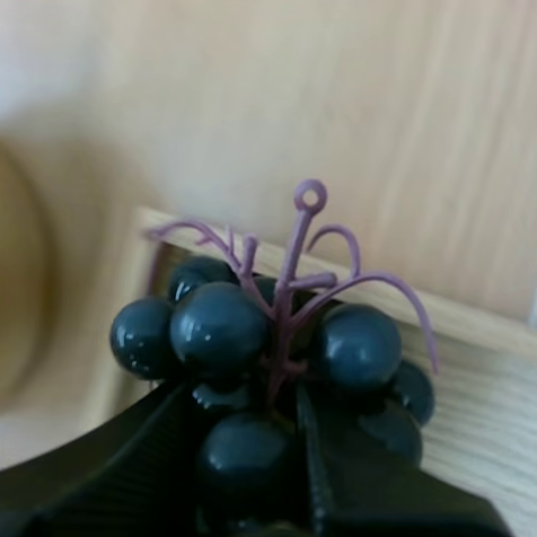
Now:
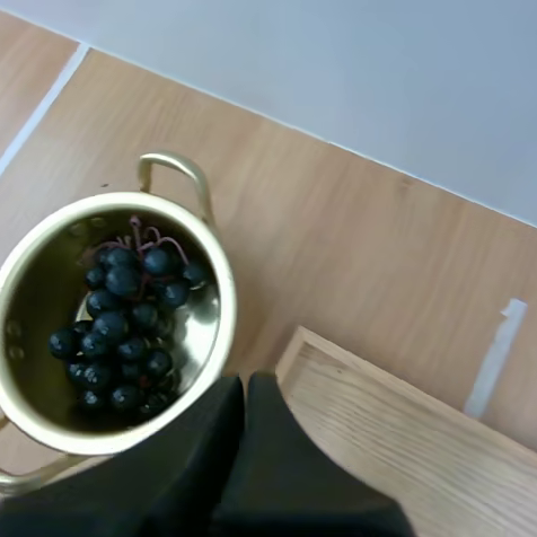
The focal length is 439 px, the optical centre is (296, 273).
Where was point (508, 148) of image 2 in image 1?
out of view
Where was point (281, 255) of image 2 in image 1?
[118, 80]
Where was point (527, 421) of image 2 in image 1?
out of view
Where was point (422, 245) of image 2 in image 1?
out of view
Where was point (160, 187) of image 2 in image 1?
out of view
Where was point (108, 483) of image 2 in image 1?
on the gripper
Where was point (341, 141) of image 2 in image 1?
out of view
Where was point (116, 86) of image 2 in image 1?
out of view
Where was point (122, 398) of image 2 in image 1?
out of view
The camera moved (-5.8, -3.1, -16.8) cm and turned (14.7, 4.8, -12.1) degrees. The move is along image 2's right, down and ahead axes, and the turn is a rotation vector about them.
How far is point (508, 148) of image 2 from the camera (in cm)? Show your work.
Match in image 1: out of view, so can't triangulate
Depth ≈ 26.5 cm
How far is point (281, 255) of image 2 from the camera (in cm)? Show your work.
Match in image 1: (118, 80)
Lens distortion: small
Without the rotation = (118, 80) rotated by (-14.7, -4.8, 12.1) degrees = (122, 164)
Disparity in x = 122 - 281 = -159 px
Pixels from centre = 122 - 296 = -174 px
Depth = (focal length × move right - pixels from centre × move ahead) / disparity = (439 × (-5.8) - (-174) × (-16.8)) / (-159) = (-2546.2 - 2923.2) / (-159) = -5469.4 / (-159) = 34.4 cm
